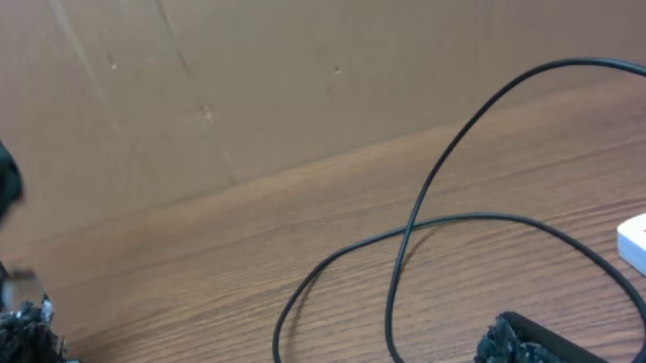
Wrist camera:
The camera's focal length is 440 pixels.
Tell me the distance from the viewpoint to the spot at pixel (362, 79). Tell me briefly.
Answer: 59.1 cm.
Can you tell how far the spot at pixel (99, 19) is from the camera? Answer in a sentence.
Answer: The spot at pixel (99, 19) sits about 55.4 cm away.
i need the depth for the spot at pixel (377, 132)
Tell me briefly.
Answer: 62.2 cm, roughly.
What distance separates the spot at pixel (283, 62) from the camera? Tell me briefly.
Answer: Maybe 58.2 cm.
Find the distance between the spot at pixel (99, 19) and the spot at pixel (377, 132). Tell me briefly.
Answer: Somewhere around 40.6 cm.
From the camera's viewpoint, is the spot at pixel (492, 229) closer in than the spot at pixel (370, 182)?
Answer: Yes.
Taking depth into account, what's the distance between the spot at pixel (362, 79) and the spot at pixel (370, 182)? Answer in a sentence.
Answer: It's about 14.7 cm.
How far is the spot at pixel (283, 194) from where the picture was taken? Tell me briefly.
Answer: Somewhere near 58.0 cm.
